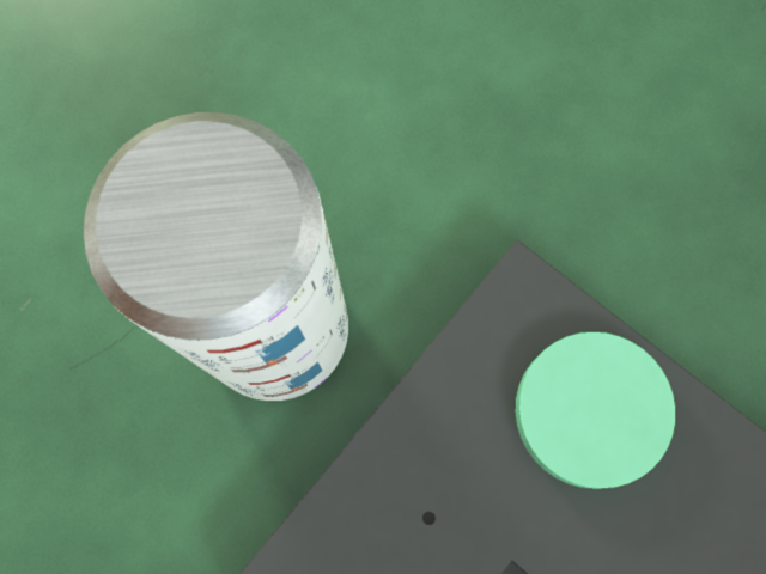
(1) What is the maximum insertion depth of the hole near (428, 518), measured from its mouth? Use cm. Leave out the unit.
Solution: 0.4
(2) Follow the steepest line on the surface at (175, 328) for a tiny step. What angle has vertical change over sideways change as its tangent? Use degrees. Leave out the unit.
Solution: 45
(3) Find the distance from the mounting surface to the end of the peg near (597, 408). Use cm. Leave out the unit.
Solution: 1.0
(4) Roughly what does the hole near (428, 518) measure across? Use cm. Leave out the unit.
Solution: 0.4
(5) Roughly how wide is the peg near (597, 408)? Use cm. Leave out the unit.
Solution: 4.9
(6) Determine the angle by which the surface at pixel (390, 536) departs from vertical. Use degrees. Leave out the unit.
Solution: 90
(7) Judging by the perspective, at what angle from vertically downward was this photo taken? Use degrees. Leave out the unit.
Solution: 13
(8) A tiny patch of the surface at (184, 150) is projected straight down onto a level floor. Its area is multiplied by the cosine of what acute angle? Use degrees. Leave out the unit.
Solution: 0
